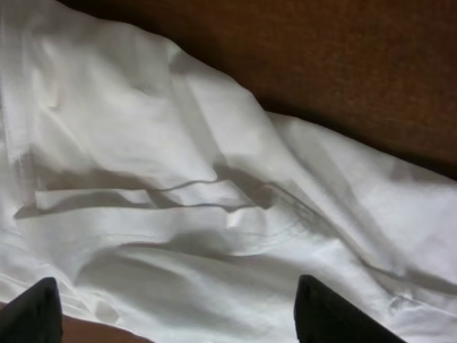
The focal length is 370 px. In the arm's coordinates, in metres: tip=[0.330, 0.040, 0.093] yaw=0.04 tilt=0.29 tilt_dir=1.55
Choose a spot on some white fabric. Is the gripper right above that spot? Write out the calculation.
White fabric: pixel (130, 187)
Going straight down, the gripper lands at: (176, 204)
Offset right in the image ≈ -0.024 m
Offset up in the image ≈ 0.007 m
Image right, in the arm's axes = (cos(yaw), sin(yaw)) = (cos(0.04), sin(0.04)) = (0.999, 0.040)
Image up, in the arm's axes = (-sin(yaw), cos(yaw)) = (-0.040, 0.999)
Move = offset right · image right + offset up · image up = -0.024 · (0.999, 0.040) + 0.007 · (-0.040, 0.999) = (-0.024, 0.006) m
Target = tip + move = (0.330, 0.040) + (-0.024, 0.006) = (0.306, 0.046) m
Distance to move = √((-0.024)² + 0.006²) = 0.025 m
Lined up (within 0.02 m)? 0.025 ≥ 0.02, so no
